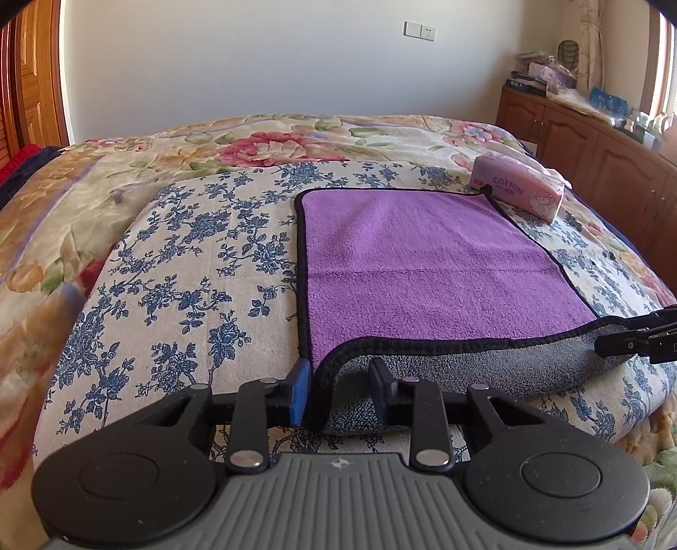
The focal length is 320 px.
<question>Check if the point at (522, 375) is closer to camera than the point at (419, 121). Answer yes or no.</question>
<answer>Yes.</answer>
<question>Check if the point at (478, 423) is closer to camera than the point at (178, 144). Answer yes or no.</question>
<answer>Yes.</answer>
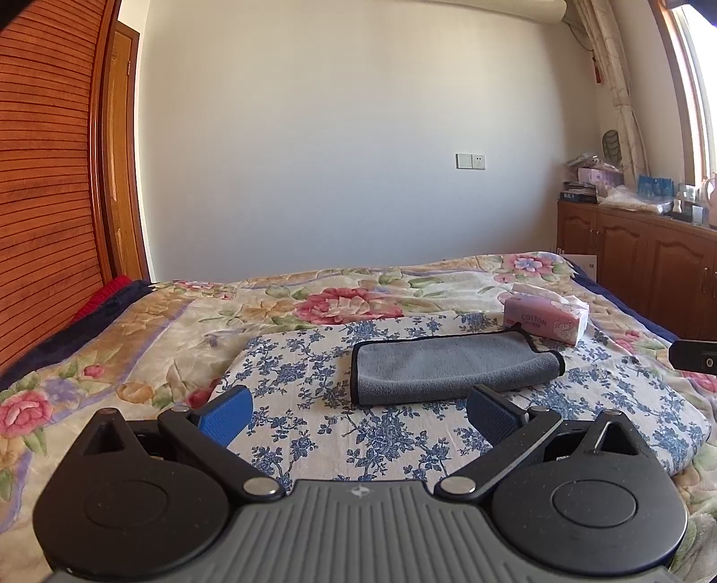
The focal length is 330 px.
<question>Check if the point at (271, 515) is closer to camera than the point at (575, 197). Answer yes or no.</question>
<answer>Yes.</answer>
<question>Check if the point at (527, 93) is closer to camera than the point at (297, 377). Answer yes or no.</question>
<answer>No.</answer>
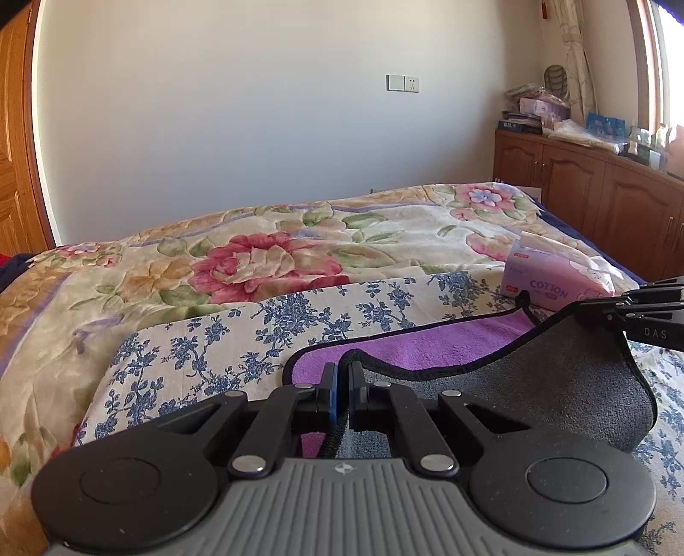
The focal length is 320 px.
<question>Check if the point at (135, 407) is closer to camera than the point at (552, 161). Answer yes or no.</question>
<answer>Yes.</answer>
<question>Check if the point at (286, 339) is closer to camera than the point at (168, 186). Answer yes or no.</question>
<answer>Yes.</answer>
